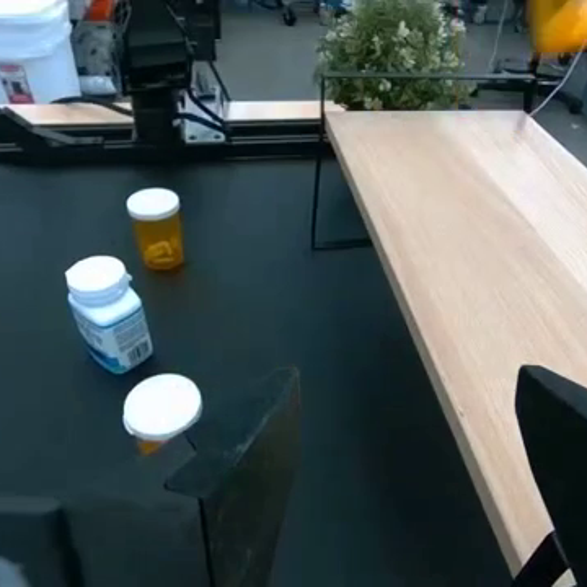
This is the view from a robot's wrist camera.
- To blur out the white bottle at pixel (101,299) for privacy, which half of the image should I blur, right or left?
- left
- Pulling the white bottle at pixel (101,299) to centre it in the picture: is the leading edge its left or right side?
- right
